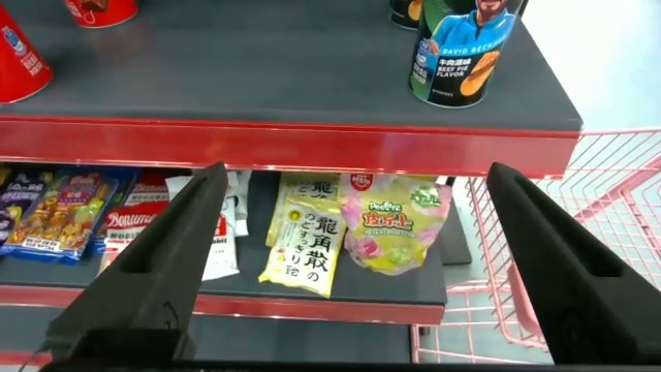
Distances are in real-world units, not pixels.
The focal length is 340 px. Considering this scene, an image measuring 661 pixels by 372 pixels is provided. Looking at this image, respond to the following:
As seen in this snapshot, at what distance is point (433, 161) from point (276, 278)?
425 mm

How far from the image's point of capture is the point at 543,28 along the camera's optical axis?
2.24 metres

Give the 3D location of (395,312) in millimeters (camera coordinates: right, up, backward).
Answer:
(122, -228, -611)

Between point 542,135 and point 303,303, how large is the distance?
480 mm

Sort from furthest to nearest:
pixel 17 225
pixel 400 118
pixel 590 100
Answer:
1. pixel 590 100
2. pixel 17 225
3. pixel 400 118

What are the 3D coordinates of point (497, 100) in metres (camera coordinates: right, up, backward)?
(0.138, 0.070, -0.274)

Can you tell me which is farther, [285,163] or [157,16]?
[157,16]

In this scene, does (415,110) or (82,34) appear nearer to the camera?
(415,110)

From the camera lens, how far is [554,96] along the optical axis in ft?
0.91

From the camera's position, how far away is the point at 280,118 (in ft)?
0.88

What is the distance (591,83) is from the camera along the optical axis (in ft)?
6.47

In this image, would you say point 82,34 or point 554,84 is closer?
point 554,84

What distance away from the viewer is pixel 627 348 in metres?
0.06

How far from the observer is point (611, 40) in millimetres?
2189

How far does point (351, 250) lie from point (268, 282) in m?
0.17

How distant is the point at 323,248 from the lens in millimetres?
640

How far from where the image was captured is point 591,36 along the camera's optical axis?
86.43 inches

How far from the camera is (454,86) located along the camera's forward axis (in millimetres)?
255

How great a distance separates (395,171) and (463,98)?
77 millimetres

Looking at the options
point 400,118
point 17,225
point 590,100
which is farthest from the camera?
point 590,100

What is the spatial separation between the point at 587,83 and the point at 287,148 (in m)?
2.38

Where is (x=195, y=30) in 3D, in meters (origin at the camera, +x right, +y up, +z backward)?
(-0.144, 0.171, -0.369)

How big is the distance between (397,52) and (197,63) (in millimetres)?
191
